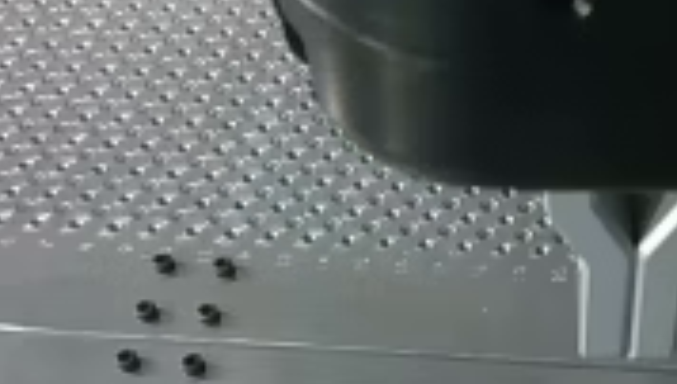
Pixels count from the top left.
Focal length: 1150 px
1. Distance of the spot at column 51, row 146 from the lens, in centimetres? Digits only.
67.2
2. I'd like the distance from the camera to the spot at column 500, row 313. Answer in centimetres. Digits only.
55.5
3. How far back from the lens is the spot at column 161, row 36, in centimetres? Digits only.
73.3
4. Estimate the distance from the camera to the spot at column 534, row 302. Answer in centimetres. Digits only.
55.6
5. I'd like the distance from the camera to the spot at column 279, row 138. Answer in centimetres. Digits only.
65.9
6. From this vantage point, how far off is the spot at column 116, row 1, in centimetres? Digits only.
76.0
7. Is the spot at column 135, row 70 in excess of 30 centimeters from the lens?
Yep
